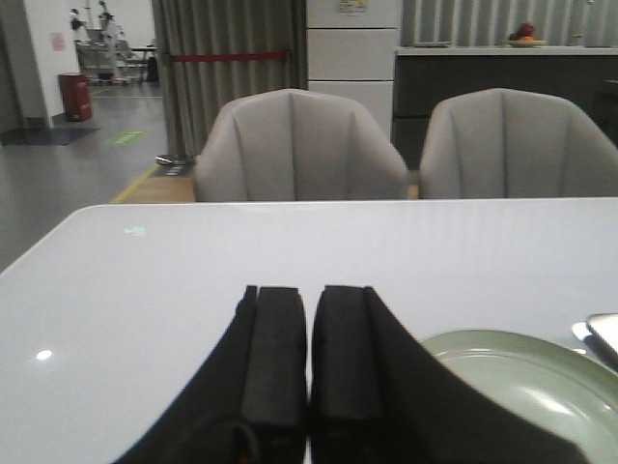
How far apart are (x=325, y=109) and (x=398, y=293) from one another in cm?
68.8

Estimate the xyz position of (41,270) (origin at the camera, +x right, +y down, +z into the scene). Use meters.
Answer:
(-0.368, 0.081, 0.654)

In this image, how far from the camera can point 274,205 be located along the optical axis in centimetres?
89.4

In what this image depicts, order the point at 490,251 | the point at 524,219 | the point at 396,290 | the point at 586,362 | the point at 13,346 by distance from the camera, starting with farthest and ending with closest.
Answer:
1. the point at 524,219
2. the point at 490,251
3. the point at 396,290
4. the point at 13,346
5. the point at 586,362

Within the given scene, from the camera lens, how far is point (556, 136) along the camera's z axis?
46.15 inches

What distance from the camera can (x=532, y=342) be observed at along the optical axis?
1.460 feet

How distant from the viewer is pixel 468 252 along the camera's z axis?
69.0 centimetres

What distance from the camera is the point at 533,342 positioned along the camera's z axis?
44.4 centimetres

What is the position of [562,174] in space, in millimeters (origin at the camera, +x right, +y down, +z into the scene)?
(620, -89, 1172)

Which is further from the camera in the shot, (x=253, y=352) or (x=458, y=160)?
(x=458, y=160)

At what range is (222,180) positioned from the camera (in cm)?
108.3

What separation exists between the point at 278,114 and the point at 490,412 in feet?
3.75

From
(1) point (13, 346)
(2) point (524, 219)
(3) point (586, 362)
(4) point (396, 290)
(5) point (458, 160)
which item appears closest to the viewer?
(3) point (586, 362)

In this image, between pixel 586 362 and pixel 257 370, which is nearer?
pixel 257 370

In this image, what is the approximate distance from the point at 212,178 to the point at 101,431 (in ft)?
2.37

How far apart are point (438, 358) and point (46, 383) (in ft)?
1.19

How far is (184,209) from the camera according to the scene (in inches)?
34.60

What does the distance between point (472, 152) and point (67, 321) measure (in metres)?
0.98

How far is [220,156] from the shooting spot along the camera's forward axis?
1087 millimetres

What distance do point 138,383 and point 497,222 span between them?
1.997 ft

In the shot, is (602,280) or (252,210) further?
(252,210)

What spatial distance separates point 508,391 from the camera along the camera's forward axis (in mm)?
411

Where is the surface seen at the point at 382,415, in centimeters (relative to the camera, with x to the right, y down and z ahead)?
(1.2, 3.3, 7.6)
